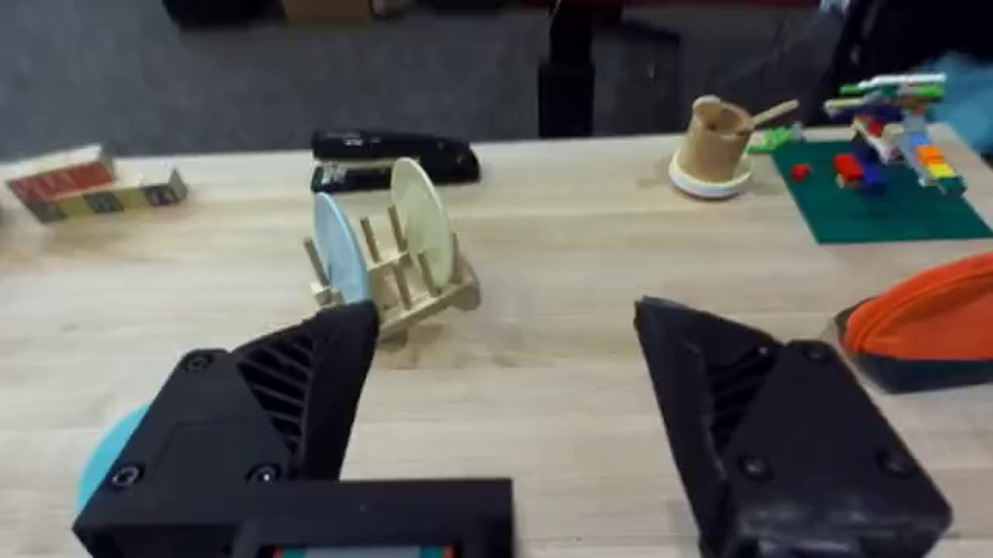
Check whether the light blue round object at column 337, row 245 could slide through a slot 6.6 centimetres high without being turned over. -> No.
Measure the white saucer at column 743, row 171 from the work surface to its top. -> 2.4 centimetres.
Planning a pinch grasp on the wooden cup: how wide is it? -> 5.6 centimetres.
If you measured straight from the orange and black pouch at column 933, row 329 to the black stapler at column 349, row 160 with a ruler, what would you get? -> 52.7 centimetres.
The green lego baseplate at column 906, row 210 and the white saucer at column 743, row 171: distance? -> 15.6 centimetres.
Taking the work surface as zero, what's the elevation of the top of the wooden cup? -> 8.1 centimetres.
